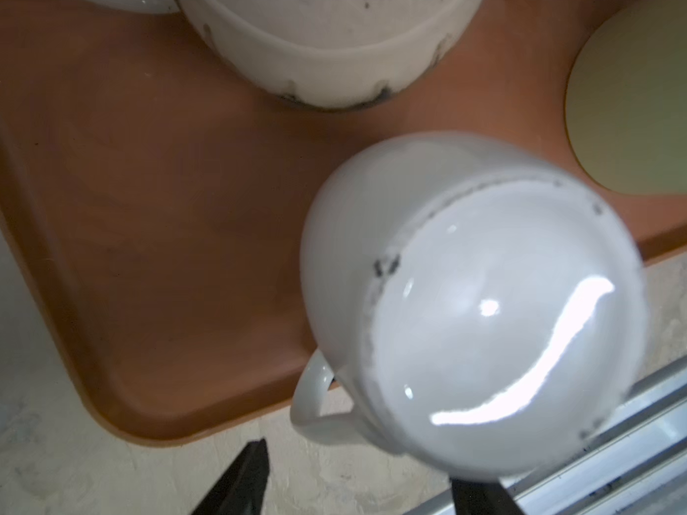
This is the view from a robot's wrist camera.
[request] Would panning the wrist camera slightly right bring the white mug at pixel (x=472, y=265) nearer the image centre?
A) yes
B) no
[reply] A
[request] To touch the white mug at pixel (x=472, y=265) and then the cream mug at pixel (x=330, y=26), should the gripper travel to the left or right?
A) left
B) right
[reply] A
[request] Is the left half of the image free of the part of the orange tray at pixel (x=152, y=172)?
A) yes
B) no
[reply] B
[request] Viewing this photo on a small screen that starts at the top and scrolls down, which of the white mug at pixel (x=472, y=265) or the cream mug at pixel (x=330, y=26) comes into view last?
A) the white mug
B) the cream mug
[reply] A
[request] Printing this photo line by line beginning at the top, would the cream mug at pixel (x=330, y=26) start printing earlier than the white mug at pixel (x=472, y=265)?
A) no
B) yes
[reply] B
